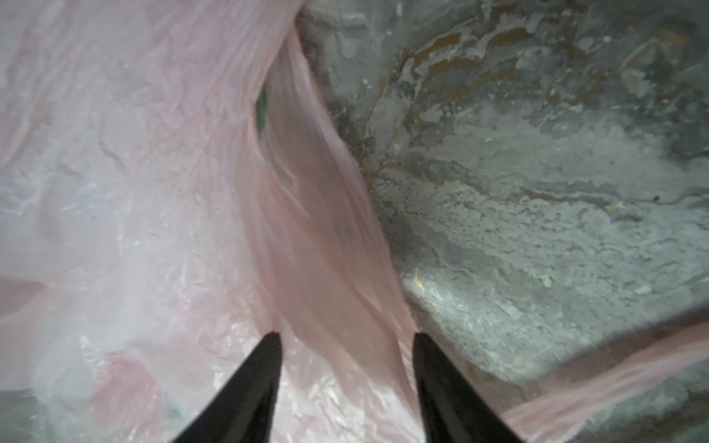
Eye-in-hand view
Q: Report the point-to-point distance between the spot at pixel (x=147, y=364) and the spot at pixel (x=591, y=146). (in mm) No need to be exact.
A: 239 millimetres
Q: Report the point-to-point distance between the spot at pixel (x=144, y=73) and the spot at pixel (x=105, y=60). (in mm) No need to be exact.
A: 17 millimetres
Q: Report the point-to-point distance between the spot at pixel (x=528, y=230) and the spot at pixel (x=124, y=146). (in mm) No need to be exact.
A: 181 millimetres
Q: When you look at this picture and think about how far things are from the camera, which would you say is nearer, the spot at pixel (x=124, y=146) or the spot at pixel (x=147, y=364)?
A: The spot at pixel (x=124, y=146)
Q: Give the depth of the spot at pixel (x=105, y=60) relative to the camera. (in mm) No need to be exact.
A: 102 millimetres
